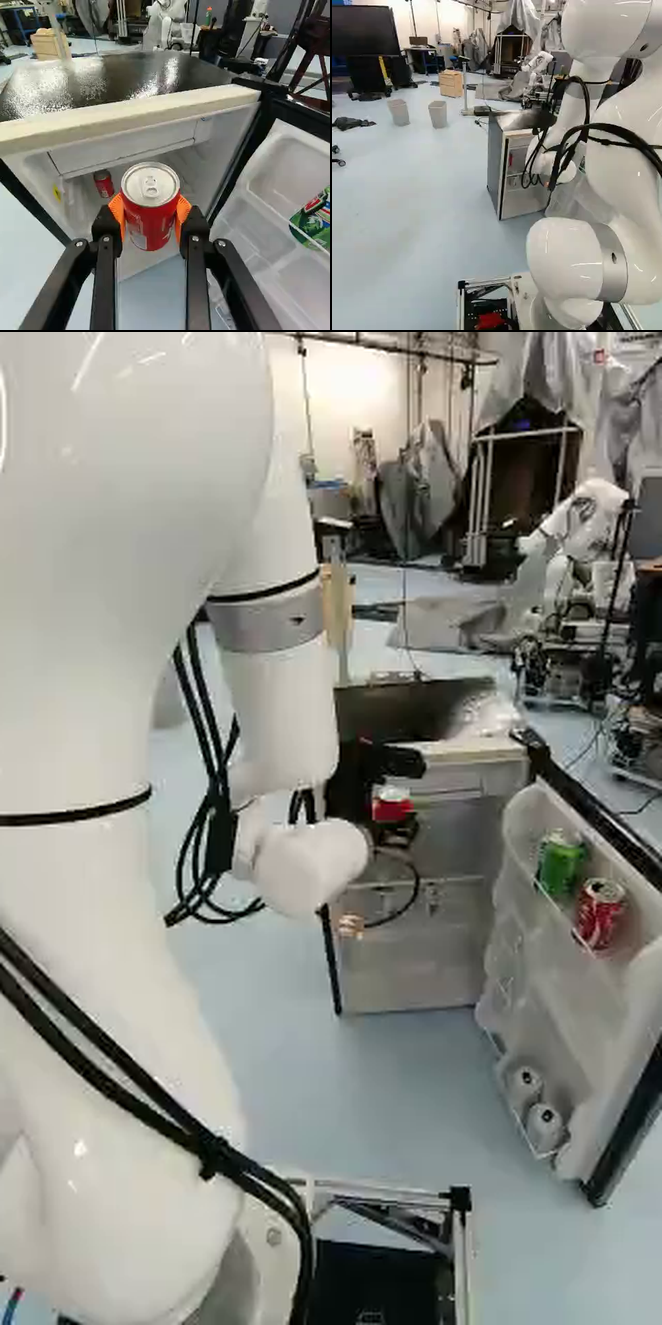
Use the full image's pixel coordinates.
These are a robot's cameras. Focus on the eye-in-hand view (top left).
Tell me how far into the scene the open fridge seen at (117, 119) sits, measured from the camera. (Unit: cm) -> Roughly 22.1 cm from the viewpoint.
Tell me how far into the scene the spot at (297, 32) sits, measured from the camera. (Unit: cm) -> Roughly 172.6 cm from the viewpoint.
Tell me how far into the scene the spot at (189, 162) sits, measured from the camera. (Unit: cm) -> Roughly 60.9 cm from the viewpoint.
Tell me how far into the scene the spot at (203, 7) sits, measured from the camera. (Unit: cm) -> Roughly 275.5 cm from the viewpoint.
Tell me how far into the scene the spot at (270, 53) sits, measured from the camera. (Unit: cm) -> Roughly 256.9 cm from the viewpoint.
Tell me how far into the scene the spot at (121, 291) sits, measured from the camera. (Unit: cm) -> Roughly 69.0 cm from the viewpoint.
